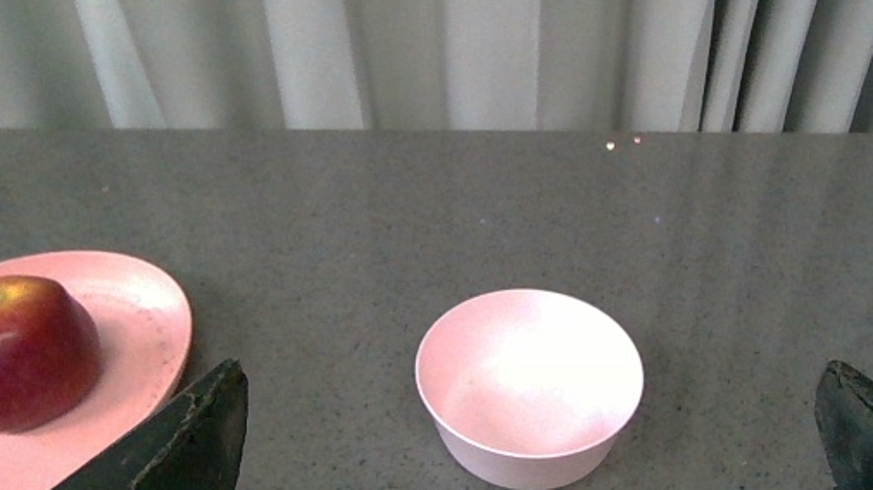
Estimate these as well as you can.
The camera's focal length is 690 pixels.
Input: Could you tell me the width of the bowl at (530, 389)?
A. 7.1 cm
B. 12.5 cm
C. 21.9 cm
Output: B.
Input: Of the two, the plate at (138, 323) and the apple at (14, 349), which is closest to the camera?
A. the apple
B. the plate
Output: A.
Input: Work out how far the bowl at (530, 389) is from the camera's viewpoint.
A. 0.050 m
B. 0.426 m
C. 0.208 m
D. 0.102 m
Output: B.
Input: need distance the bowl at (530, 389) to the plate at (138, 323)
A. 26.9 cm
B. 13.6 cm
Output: A.
